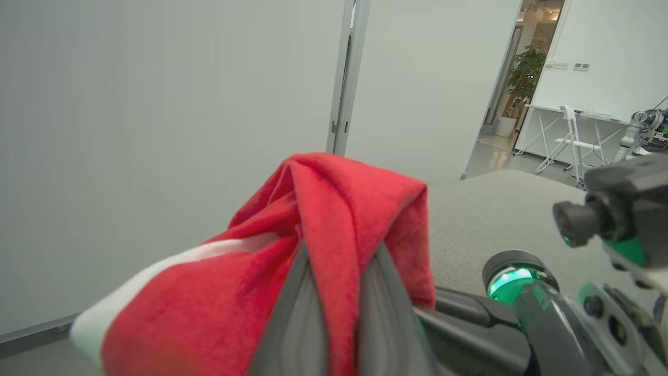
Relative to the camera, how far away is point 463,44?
100.5 cm

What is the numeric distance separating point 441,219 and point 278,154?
0.435m

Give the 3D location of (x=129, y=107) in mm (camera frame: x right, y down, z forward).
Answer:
(-374, -130, 452)

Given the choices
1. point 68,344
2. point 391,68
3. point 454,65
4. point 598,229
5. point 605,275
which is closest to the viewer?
point 598,229

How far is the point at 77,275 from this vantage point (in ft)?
1.610

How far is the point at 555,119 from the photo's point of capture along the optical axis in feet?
11.197

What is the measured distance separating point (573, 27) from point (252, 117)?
14.693 feet

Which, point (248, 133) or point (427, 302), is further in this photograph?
point (248, 133)

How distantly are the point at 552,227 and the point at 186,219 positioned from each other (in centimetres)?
86.1

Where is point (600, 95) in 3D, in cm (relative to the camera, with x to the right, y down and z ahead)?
(321.3, -100.5, 290.1)

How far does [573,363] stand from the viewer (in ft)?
0.288

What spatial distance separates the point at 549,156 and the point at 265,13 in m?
4.140

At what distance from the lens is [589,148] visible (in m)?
2.872

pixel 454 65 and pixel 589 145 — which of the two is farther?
pixel 589 145

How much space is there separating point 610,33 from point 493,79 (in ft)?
10.141

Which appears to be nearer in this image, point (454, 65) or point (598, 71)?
point (454, 65)

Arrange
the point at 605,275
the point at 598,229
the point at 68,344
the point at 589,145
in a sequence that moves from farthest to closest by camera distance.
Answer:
the point at 589,145 → the point at 68,344 → the point at 605,275 → the point at 598,229

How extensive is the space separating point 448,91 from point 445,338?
1131mm

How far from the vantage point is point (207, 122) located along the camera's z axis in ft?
1.796

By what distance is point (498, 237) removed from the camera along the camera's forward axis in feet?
1.663

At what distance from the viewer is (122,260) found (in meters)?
0.536

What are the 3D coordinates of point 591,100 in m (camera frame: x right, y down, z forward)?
(3.177, -0.972, 2.992)

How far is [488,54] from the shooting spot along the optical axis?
1.138 m
